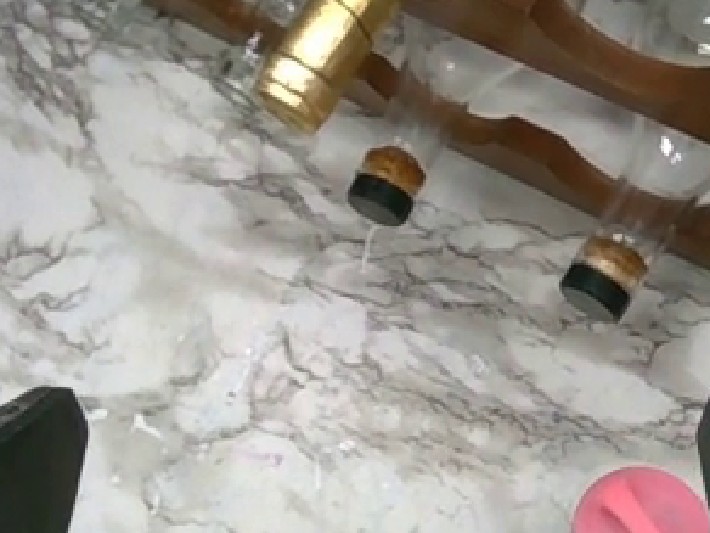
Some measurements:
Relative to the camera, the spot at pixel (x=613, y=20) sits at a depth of 0.518 m.
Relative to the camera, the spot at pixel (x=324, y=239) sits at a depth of 0.512 m.
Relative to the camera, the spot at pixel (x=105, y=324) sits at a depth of 0.523 m.
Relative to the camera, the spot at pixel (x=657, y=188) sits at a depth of 0.427 m.
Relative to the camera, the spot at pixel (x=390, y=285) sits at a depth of 0.495 m.
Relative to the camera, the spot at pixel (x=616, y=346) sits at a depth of 0.459 m.
